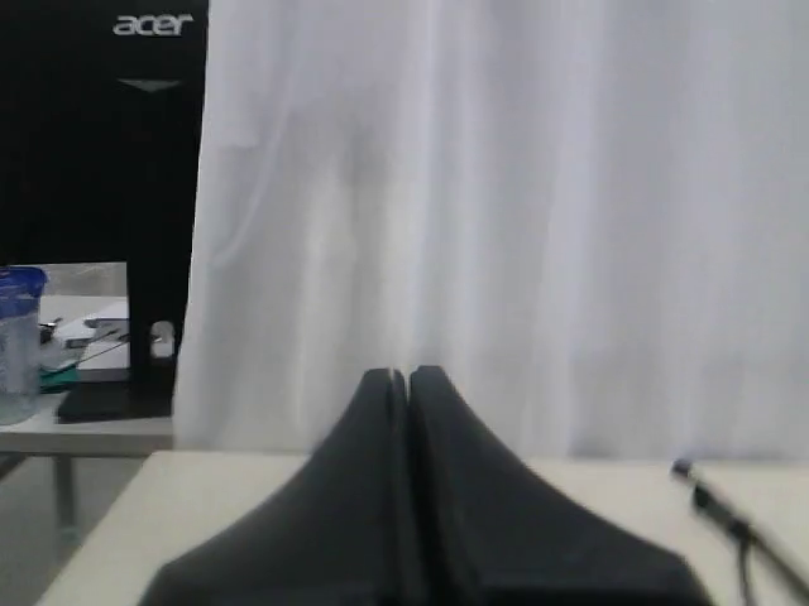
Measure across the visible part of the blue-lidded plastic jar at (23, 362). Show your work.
True span ≈ 18.1 cm
Edges: (23, 268), (23, 419)
Apparent span = 419 - 268 = 151 px
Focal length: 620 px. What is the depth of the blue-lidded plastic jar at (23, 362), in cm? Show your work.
Distance = focal length · true span / apparent span = 620 · 18.1 / 151 = 74.3 cm
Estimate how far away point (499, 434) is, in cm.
74.0
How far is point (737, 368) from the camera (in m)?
0.736
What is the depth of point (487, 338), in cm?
71.7
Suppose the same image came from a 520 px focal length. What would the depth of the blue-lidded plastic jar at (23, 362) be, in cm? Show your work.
Distance = focal length · true span / apparent span = 520 · 18.1 / 151 = 62.3 cm
